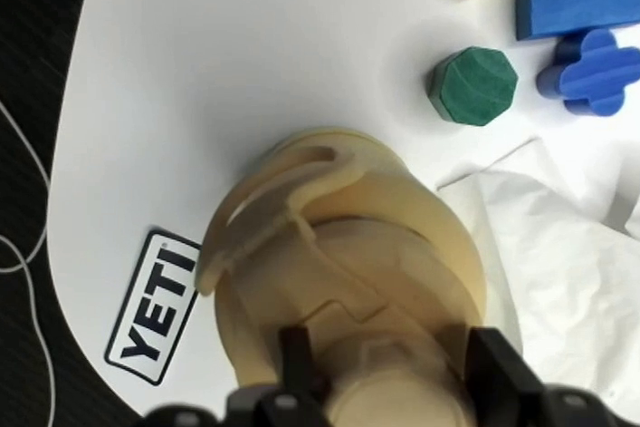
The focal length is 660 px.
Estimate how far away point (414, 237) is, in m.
0.187
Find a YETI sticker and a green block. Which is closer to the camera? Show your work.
YETI sticker: pixel (154, 305), depth ≈ 44.1 cm
Green block: pixel (474, 86), depth ≈ 34.4 cm
Depths: 34.4 < 44.1
Closer to the camera: green block
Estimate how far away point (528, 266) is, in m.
0.366
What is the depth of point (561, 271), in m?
0.362
